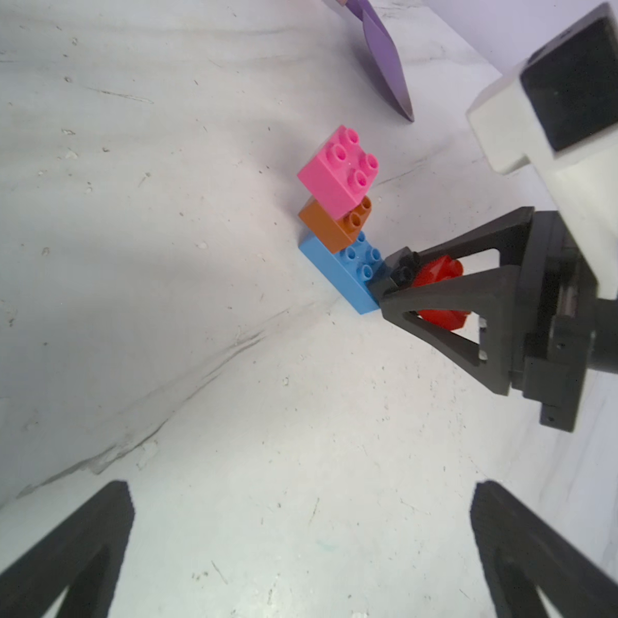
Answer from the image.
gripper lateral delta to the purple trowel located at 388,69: right: 2.6 inches
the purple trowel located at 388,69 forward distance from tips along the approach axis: 11.0 inches
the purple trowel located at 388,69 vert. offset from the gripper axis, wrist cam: up: 4.8 inches
